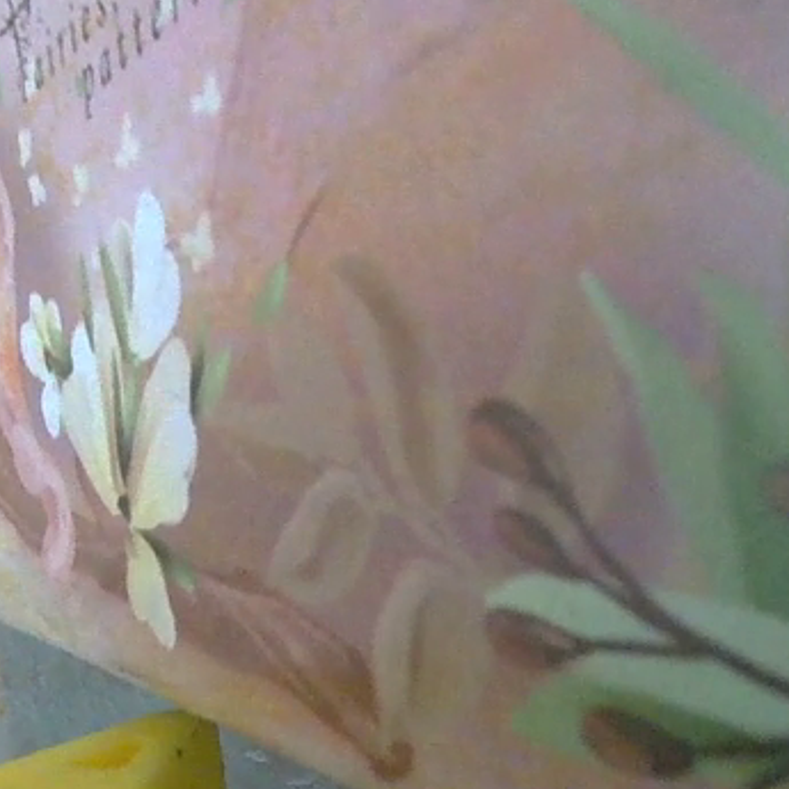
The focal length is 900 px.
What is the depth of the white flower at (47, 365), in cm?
8.5
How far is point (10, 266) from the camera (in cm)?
9.1
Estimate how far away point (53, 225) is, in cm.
8.1
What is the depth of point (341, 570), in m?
0.06
